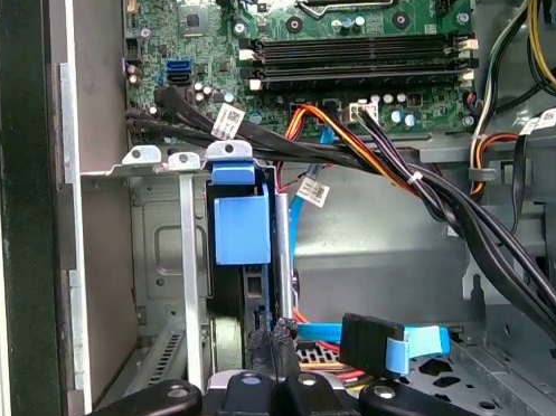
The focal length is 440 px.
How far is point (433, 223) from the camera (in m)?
0.33
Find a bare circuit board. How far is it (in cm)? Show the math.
Position in the image: (188, 40)
Edges: (125, 17), (470, 17)
Size in the image = 470 - 125 = 345 px
True size: about 24.2 cm
Distance from the camera = focal length * true size / size in the image = 440 * 24.2 / 345 = 30.9 cm
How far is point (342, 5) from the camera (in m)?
0.31
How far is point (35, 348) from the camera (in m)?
0.16
